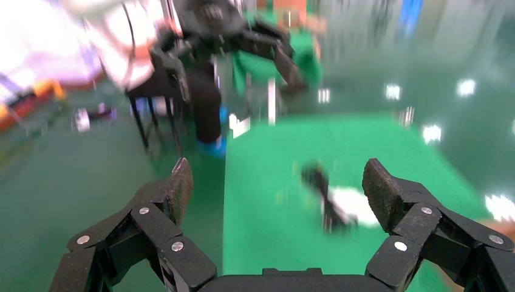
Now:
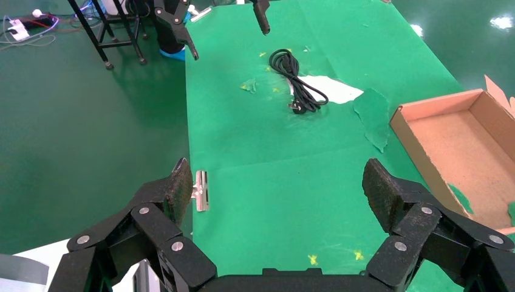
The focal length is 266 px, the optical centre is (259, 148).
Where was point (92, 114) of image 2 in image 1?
[126, 196]
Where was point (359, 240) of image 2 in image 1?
out of view
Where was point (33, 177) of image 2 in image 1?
[56, 255]
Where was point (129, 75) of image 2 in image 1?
[165, 162]
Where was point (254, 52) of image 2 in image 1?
[287, 164]
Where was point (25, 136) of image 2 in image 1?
[61, 212]
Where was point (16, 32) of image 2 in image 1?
[80, 118]
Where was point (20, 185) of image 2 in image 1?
[42, 263]
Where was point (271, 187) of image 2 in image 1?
out of view
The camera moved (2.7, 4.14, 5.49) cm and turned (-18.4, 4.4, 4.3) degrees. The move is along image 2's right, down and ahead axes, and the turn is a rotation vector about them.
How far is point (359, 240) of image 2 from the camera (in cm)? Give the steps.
Match in image 1: out of view, so can't triangulate
Depth ≈ 40.3 cm
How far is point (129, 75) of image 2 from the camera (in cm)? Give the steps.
Match in image 1: (165, 162)
Lens distortion: small
With the camera's turn undone = (165, 162) rotated by (18.4, -4.4, -4.3) degrees = (136, 82)
Shift in x = 136 - 129 = 7 px, too small to triangulate
Depth ≈ 169.1 cm
